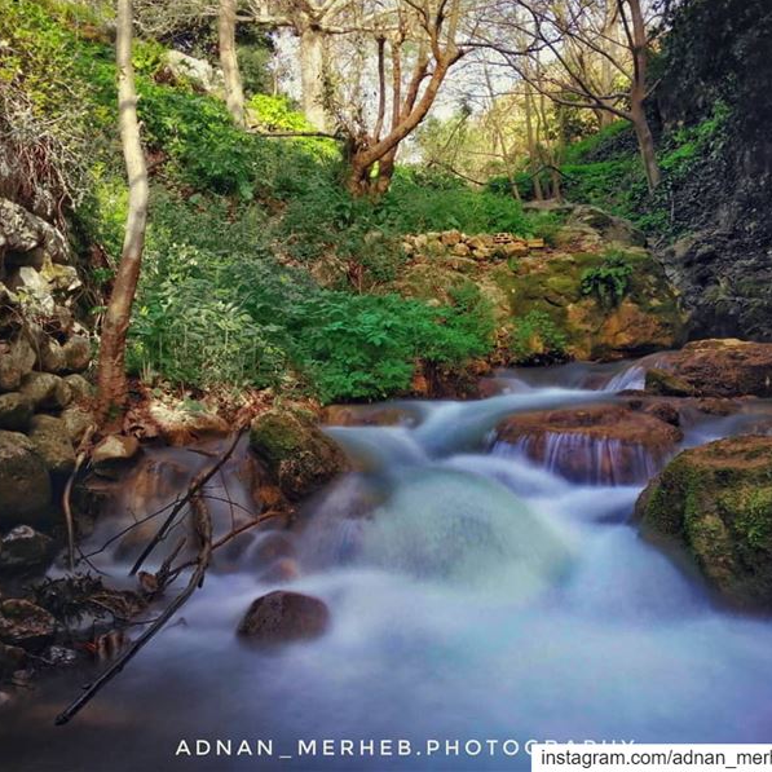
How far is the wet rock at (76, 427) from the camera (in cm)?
600.8
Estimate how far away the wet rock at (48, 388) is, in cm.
575.4
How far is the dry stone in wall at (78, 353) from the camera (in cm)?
635.5
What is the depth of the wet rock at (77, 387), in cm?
623.8
